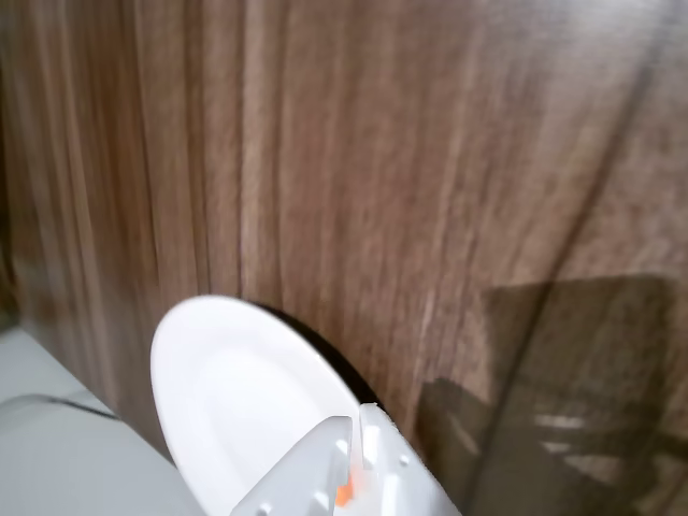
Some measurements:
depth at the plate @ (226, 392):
215 mm
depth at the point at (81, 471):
311 mm
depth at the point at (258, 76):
149 mm
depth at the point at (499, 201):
108 mm
